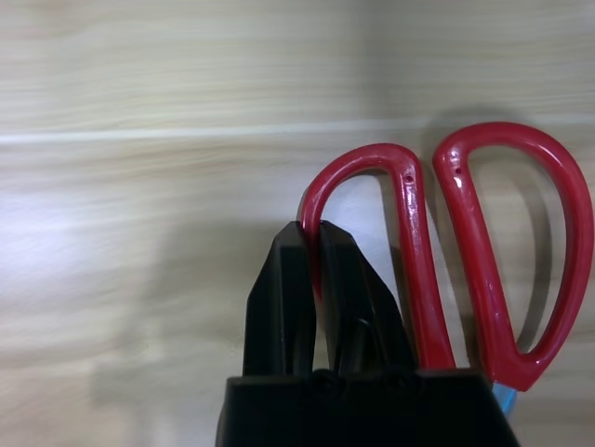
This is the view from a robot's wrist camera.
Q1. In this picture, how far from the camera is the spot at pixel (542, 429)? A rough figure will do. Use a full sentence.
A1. The spot at pixel (542, 429) appears at a camera distance of 6 in.

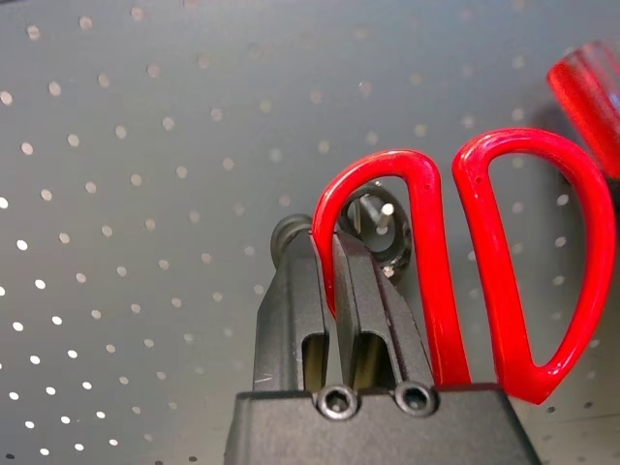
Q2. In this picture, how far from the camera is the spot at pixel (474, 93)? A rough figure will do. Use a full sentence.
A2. The spot at pixel (474, 93) appears at a camera distance of 7 in.

